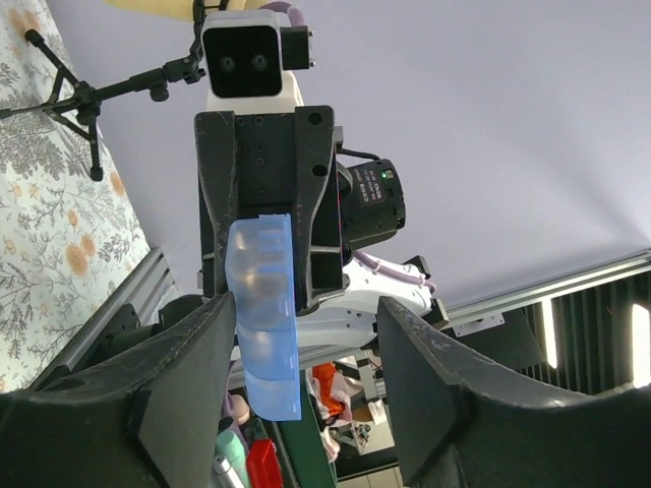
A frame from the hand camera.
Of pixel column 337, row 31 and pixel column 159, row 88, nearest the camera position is pixel column 159, row 88.
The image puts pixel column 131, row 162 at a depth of 0.732 m.
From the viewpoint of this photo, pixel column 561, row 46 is 0.757 m away.
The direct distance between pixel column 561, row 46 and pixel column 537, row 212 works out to 0.294 m.
